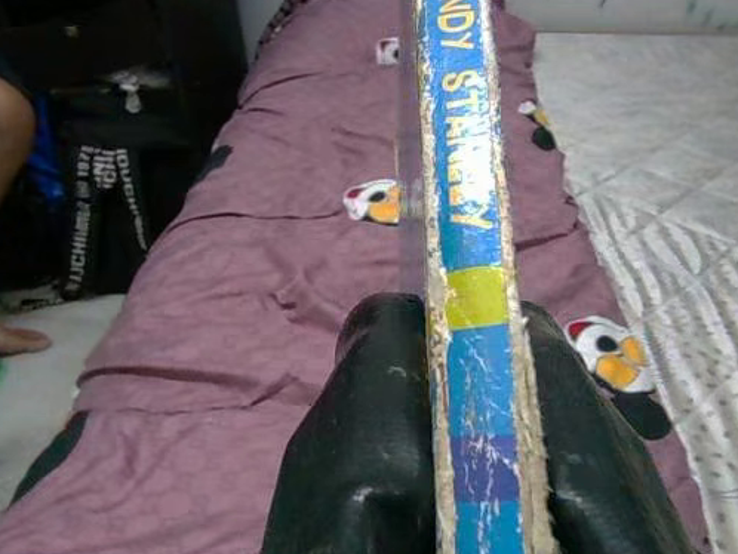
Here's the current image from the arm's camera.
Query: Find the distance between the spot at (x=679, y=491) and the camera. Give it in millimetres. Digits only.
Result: 416
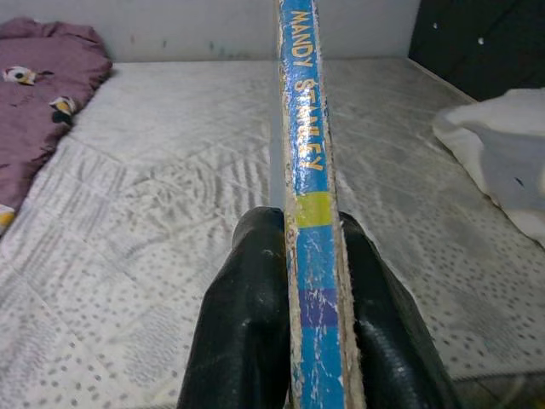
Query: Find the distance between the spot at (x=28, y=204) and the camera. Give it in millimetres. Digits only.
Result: 677
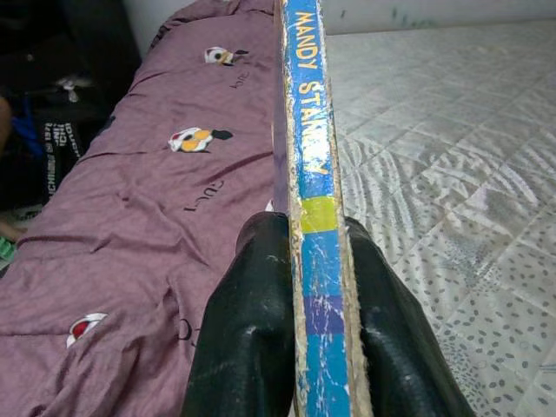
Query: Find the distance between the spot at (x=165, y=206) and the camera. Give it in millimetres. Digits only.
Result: 605
